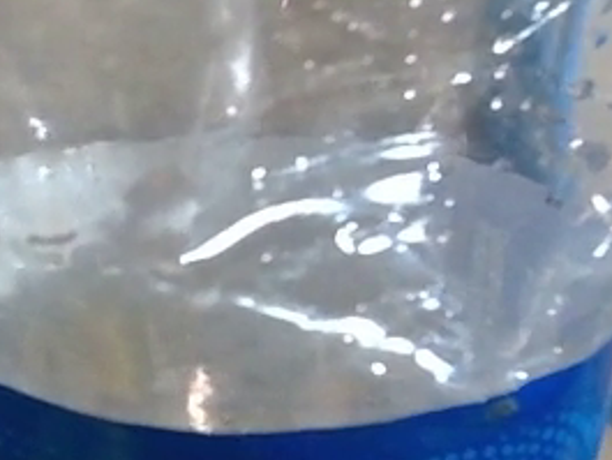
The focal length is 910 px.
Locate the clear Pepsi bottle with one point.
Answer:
[296, 327]

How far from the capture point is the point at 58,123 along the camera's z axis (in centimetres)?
8.8

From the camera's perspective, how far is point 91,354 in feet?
0.176

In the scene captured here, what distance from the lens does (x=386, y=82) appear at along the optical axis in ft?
0.304

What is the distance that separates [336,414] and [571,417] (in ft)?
0.060

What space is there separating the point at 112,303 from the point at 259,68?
0.129ft

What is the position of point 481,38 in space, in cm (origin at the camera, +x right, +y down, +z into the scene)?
(1.8, -1.9, 9.5)

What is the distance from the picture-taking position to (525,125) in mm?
97

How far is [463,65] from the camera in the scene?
0.311ft

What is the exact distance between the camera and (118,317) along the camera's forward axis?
0.056 metres

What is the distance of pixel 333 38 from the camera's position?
91 mm

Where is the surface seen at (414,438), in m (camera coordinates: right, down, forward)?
(0.006, 0.012, 0.052)

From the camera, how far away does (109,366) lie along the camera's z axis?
5.3cm

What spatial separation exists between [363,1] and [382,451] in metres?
0.054
